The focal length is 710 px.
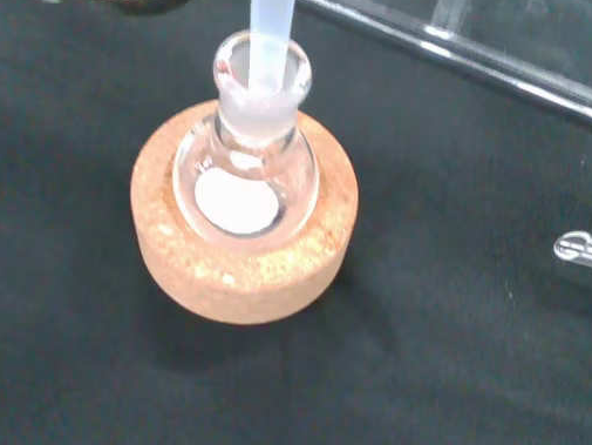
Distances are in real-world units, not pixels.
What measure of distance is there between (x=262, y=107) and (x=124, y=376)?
10.5cm

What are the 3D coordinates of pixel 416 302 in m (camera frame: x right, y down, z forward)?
(0.045, 0.030, 0.268)

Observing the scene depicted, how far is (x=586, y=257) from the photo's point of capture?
272mm

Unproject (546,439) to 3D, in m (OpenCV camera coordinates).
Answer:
(0.086, 0.074, 0.248)

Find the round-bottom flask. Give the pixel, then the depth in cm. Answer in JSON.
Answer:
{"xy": [245, 169], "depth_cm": 22.6}

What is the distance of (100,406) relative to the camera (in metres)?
0.236

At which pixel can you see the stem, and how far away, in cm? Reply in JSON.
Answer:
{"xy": [271, 24], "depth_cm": 17.4}

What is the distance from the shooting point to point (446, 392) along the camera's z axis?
252 mm

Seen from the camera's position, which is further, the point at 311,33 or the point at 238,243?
the point at 311,33

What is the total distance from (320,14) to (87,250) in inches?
6.23

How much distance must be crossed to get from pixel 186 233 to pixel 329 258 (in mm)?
49

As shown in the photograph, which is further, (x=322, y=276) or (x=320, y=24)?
(x=320, y=24)

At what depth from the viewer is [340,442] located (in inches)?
9.41

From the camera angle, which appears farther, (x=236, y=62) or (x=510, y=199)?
(x=510, y=199)

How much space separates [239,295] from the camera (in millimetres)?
236

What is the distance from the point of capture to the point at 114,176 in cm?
27.9

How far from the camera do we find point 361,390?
24.9 cm

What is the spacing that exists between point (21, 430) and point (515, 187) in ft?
0.682

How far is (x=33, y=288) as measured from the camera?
253 millimetres
